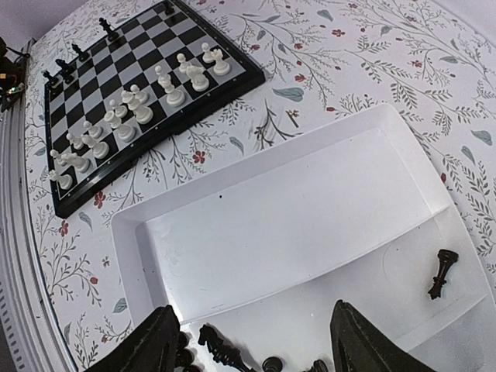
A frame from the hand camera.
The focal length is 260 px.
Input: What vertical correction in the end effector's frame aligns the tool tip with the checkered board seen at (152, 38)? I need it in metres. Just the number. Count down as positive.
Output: -0.139
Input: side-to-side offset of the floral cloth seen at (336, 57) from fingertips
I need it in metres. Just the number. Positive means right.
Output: +0.102
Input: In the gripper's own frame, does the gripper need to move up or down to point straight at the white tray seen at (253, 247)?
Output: down
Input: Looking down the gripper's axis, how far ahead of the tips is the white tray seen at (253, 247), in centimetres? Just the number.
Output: 10.7
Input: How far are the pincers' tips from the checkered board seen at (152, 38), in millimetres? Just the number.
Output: 373
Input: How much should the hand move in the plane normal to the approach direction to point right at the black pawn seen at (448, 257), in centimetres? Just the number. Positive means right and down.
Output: +15.8, +3.6
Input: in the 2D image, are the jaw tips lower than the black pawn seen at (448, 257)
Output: yes
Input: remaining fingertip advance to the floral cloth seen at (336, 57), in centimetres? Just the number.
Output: 24.6
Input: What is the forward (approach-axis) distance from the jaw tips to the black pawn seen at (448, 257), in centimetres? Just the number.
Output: 6.1
